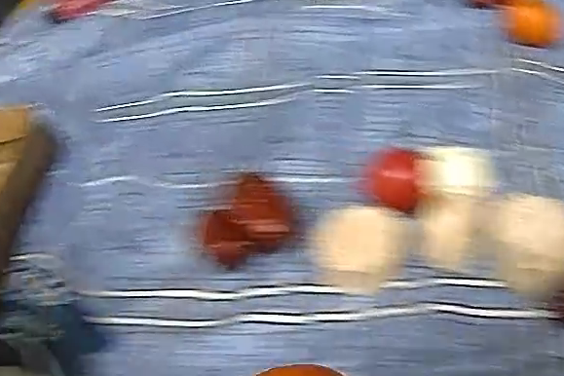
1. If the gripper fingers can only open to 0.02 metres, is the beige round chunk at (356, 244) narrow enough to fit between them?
No.
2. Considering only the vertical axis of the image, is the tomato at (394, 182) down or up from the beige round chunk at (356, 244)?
Up.
